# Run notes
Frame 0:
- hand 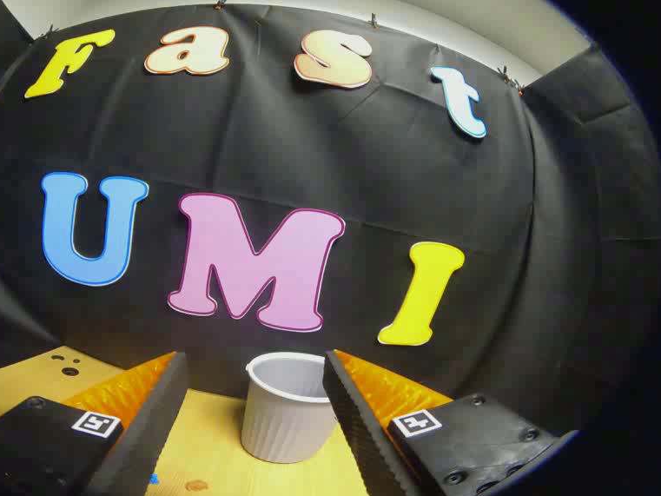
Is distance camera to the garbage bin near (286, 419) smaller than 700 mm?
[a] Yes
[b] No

a

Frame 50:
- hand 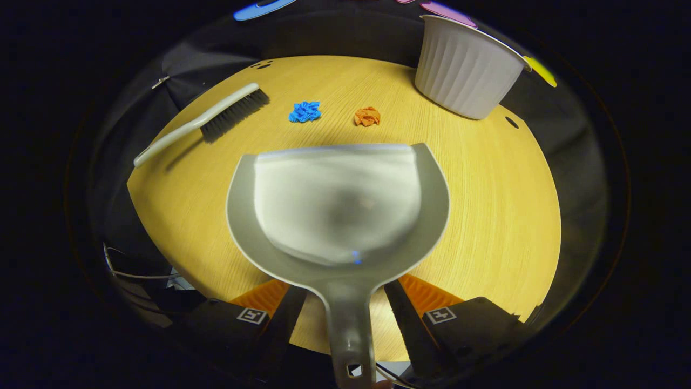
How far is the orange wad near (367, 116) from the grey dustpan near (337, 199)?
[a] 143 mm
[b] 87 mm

a

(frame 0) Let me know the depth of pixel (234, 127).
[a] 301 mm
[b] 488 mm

b

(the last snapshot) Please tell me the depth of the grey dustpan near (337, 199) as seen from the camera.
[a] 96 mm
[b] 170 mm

b

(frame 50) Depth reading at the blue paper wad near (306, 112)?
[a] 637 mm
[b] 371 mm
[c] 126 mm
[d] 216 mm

d

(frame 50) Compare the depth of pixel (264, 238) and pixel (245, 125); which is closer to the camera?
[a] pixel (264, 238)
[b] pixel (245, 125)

a

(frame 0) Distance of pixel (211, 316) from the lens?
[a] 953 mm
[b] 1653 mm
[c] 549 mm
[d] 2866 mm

c

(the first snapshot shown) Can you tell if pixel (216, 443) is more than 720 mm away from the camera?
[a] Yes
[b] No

b

